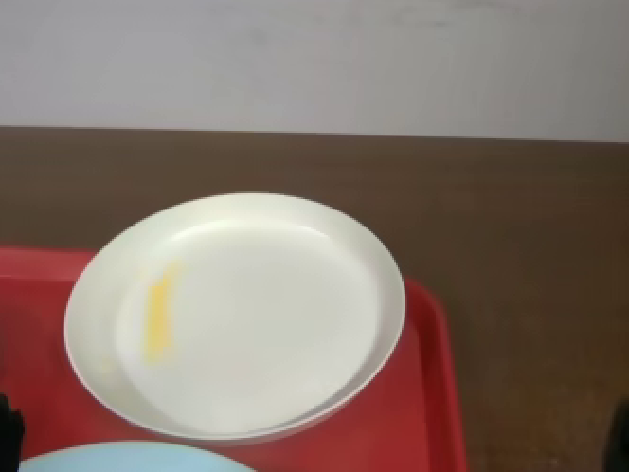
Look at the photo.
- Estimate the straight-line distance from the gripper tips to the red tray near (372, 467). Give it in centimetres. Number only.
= 20.5
